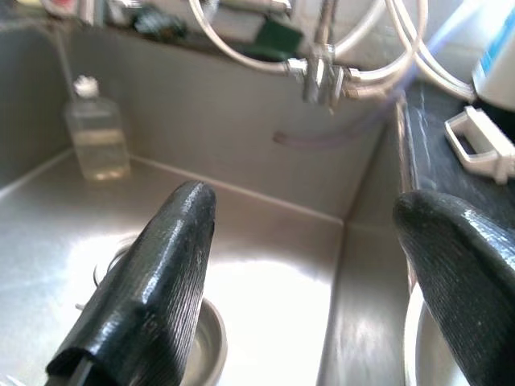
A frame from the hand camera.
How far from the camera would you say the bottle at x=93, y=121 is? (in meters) 0.485 m
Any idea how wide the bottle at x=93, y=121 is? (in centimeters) 7.9 cm
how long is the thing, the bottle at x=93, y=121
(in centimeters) 17.1 cm
